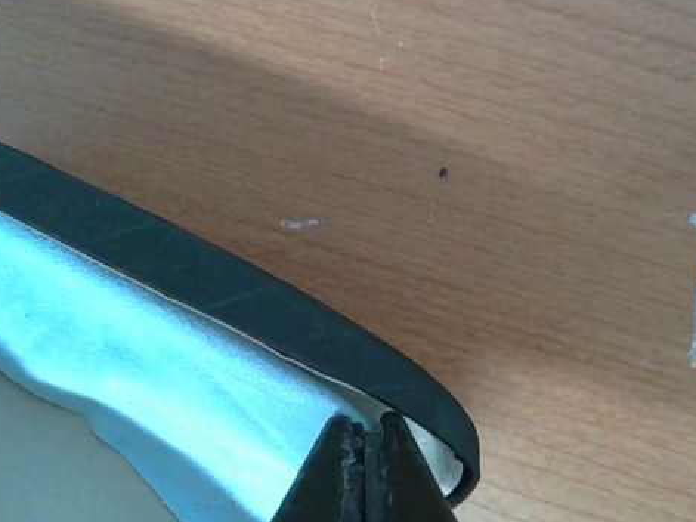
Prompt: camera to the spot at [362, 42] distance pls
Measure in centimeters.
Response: 13.9

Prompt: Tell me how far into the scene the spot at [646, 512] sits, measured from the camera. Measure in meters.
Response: 0.126

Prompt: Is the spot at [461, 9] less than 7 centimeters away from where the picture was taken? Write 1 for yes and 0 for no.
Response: 0

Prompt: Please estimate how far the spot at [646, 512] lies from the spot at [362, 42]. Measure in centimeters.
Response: 12.5

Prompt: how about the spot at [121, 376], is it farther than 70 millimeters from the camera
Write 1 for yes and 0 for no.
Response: 1

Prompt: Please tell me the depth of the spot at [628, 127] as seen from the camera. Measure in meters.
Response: 0.125

